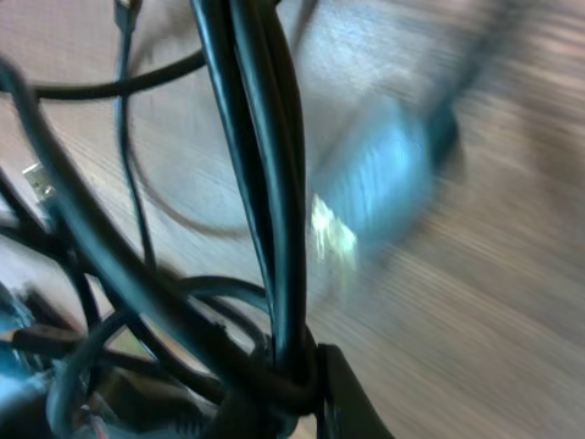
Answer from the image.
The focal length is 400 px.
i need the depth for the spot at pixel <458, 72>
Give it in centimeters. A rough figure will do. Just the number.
12

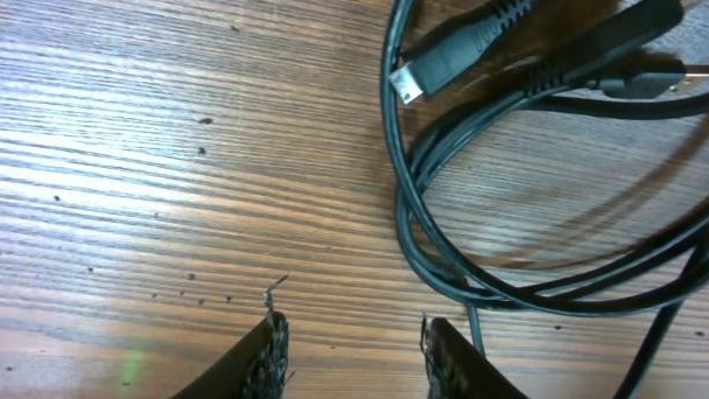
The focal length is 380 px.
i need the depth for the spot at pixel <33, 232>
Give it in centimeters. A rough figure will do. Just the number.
16

